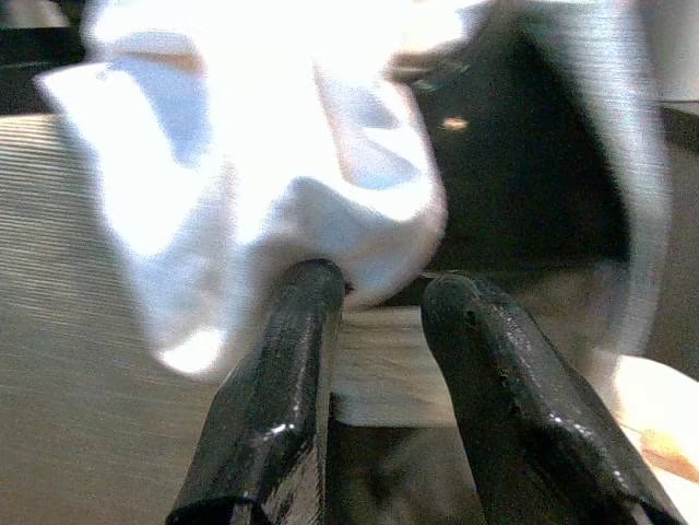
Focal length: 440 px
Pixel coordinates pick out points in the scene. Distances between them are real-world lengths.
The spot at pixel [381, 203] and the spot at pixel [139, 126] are 70 millimeters apart.
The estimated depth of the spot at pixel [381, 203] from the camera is 100 millimeters.
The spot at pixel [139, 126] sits 119 millimeters from the camera.
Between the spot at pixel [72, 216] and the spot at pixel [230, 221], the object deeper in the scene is the spot at pixel [72, 216].
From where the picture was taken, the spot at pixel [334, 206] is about 94 millimeters away.
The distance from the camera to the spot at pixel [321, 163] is 94 millimeters.
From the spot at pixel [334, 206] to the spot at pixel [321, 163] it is 10 millimeters.
